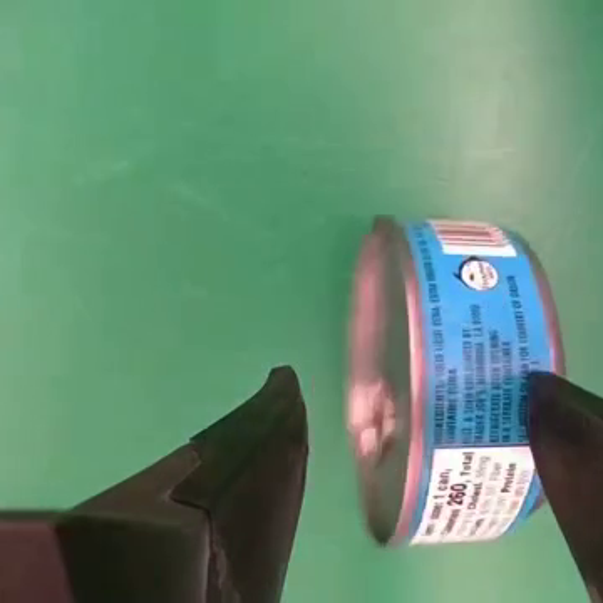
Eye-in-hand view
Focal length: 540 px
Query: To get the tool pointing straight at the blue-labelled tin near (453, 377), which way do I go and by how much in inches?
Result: 0.2 to the right and 0.3 up
